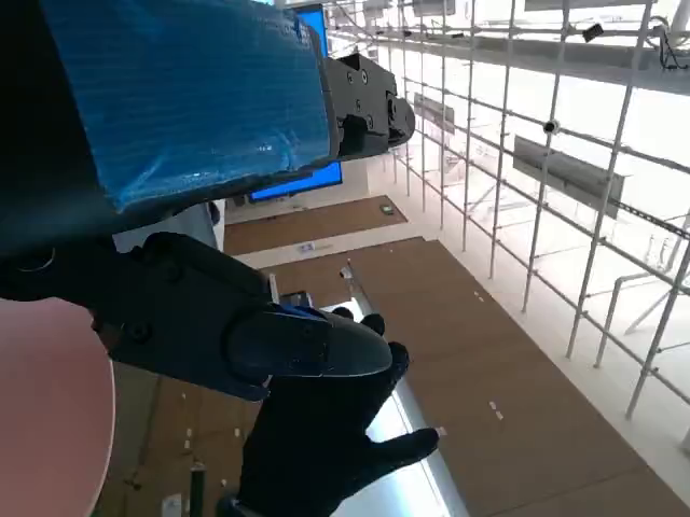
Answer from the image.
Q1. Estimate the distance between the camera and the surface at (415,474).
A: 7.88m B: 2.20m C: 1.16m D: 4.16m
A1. B

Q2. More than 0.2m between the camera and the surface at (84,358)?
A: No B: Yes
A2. B

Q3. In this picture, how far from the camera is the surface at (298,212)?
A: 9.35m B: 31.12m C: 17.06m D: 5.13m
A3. D

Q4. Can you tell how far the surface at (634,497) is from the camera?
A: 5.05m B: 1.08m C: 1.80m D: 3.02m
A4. C

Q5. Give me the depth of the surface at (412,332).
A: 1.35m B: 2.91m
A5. B

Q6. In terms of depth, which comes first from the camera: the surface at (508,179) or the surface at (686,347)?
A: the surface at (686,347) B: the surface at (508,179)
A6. A

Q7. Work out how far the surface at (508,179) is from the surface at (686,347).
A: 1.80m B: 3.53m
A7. A

